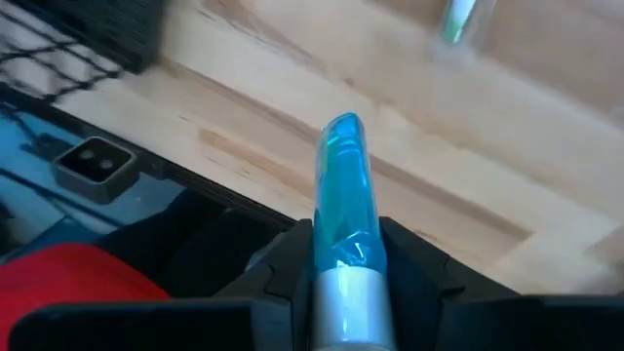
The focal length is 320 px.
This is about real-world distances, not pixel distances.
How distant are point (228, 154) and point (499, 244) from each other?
9.18 inches

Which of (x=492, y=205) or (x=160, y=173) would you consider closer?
(x=492, y=205)

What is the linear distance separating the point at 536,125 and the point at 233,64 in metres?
0.201

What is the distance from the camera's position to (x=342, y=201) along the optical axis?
97mm

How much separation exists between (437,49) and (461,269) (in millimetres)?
152

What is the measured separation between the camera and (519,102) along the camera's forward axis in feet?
0.615

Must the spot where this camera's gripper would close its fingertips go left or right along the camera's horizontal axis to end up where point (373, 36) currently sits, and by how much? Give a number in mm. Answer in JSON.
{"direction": "right", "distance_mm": 22}

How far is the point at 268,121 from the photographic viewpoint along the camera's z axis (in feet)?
0.783

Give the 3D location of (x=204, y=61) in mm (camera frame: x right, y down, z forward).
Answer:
(-81, -80, 222)

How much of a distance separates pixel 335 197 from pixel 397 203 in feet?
0.539

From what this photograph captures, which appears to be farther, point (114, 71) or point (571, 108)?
point (114, 71)

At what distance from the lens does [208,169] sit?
28.3cm

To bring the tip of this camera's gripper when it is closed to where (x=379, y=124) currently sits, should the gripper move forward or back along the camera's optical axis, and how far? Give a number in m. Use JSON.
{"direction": "forward", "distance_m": 0.109}

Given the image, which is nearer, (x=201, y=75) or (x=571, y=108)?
(x=571, y=108)

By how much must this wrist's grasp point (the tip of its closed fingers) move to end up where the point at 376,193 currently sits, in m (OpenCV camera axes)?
(0.036, -0.004, 0.143)

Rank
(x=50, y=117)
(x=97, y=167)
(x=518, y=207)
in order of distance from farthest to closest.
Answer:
1. (x=50, y=117)
2. (x=97, y=167)
3. (x=518, y=207)

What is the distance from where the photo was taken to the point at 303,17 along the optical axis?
0.190 meters

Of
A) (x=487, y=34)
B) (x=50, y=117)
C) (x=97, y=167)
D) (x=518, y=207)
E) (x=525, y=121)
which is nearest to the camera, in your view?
(x=487, y=34)

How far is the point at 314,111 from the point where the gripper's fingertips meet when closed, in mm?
132

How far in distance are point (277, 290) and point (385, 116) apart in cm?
17.4

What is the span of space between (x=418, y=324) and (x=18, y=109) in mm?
391

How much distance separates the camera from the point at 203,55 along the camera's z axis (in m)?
0.220

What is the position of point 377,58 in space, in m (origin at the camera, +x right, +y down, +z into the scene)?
(0.036, -0.072, 0.193)

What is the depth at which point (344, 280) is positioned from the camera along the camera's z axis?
3.05 inches

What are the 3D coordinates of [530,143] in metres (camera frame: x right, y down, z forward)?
(0.135, -0.020, 0.199)

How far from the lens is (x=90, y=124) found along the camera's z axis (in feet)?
0.939

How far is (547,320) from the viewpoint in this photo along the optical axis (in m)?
0.036
